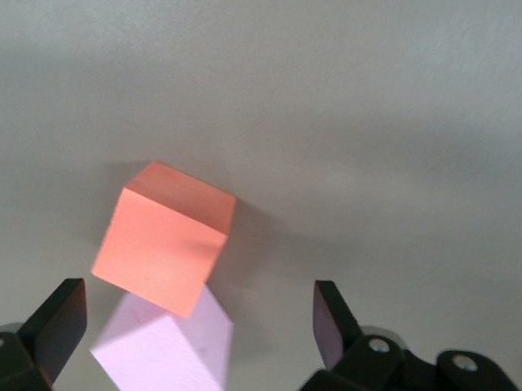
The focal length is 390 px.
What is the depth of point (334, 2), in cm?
23.2
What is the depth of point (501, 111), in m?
0.23
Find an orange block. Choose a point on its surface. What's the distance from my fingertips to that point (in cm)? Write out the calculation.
Where the fingertips would meet: pixel (199, 301), depth ≈ 16.4 cm
Orange block: pixel (168, 231), depth ≈ 21.1 cm
Ahead = object depth − fingertip depth = 21.1 − 16.4 = 4.7 cm
Right of the fingertips ≈ -2.0 cm
Down from the fingertips ≈ -2.1 cm
Total distance = √(ahead² + right² + down²) = √(4.7² + (-2.0)² + (-2.1)²) = 5.5 cm
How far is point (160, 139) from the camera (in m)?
0.26
